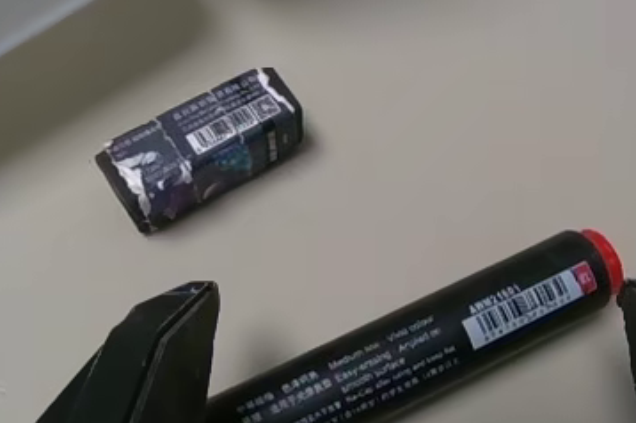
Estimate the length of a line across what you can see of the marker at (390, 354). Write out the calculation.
Actual size ≈ 1.7 cm
Endpoints: (374, 323), (415, 403)
Size in the image = √((415 − 374)² + (403 − 323)²) = 90 px
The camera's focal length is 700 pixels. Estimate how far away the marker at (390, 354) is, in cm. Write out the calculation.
Depth = focal length × actual size ÷ size in the image = 700 × 1.7 ÷ 90 = 13.2 cm
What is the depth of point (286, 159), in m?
0.158
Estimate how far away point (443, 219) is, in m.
0.151
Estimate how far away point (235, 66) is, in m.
0.163
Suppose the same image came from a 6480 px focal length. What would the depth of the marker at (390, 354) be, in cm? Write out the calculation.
Depth = focal length × actual size ÷ size in the image = 6480 × 1.7 ÷ 90 = 122.4 cm
